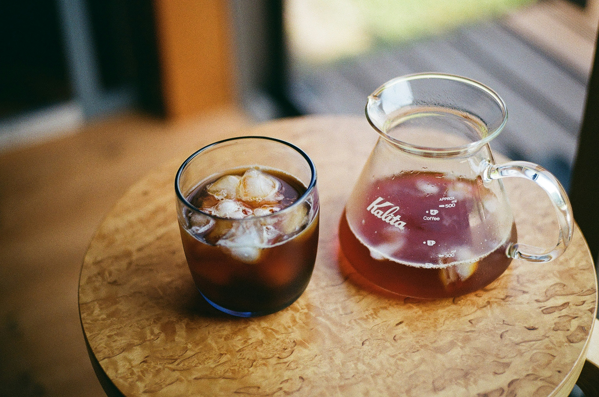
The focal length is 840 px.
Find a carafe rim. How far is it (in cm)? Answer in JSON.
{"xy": [429, 150], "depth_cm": 50.0}
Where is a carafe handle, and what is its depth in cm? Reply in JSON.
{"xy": [554, 198], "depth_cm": 50.5}
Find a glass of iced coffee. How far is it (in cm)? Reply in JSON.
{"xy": [248, 223], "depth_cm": 49.0}
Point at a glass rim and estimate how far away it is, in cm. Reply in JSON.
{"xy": [249, 217], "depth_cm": 48.7}
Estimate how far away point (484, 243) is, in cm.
52.6
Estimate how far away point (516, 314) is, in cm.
54.0
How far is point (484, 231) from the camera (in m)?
0.526
